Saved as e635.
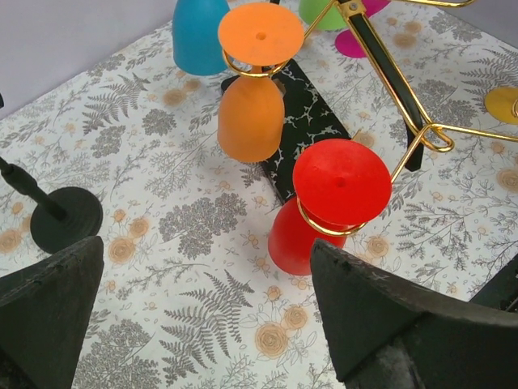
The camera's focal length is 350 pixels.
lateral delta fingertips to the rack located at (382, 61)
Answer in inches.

6 inches to the right.

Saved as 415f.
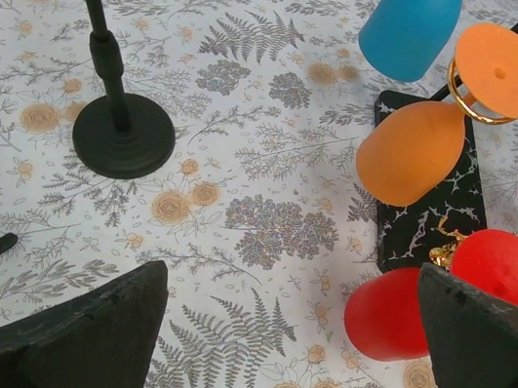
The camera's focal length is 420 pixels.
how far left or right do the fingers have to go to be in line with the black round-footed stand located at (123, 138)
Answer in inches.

7 inches to the left.

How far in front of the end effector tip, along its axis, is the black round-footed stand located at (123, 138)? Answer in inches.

11 inches.

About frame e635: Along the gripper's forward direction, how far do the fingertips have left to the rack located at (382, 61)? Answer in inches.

8 inches.

